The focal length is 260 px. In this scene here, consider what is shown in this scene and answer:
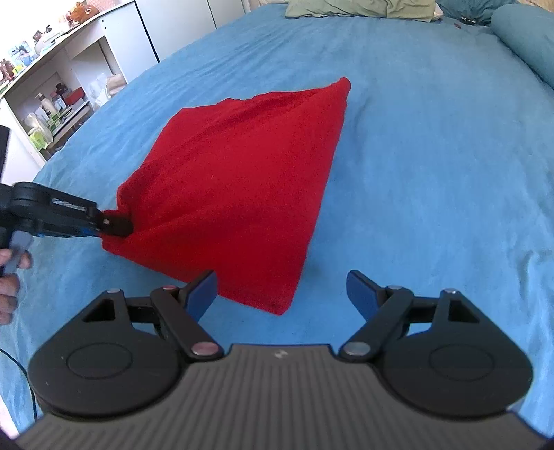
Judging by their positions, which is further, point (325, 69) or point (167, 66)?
point (167, 66)

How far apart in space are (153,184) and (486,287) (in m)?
0.290

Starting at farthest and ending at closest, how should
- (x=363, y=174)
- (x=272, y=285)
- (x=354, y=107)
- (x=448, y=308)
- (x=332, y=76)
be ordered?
(x=332, y=76) > (x=354, y=107) > (x=363, y=174) > (x=272, y=285) > (x=448, y=308)

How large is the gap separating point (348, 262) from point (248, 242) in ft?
0.221

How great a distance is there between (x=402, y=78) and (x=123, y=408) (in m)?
0.451

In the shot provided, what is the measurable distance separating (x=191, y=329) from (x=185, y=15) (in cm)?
132.3

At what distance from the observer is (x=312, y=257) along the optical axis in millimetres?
173

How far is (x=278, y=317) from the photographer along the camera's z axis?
15.3cm

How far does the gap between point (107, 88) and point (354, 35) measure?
87.5cm

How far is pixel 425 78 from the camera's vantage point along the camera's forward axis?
1.062 ft

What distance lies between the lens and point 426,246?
160 millimetres

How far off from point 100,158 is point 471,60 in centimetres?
77.3

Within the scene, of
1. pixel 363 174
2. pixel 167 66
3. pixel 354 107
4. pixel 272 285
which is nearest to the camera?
pixel 272 285

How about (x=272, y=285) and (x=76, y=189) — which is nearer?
(x=272, y=285)

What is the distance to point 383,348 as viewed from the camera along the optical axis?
5.9 cm

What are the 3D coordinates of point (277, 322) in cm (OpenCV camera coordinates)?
(-0.2, 6.3, 15.1)

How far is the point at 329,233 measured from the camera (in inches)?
7.19

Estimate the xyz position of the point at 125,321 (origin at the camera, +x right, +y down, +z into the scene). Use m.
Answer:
(-0.047, 0.031, 0.064)

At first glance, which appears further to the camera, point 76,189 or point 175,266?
point 76,189

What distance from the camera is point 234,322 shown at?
0.153 metres

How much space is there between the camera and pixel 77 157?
0.368 meters

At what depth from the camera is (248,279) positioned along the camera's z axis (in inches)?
6.10

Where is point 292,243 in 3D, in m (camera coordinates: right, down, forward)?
(0.008, 0.015, 0.163)
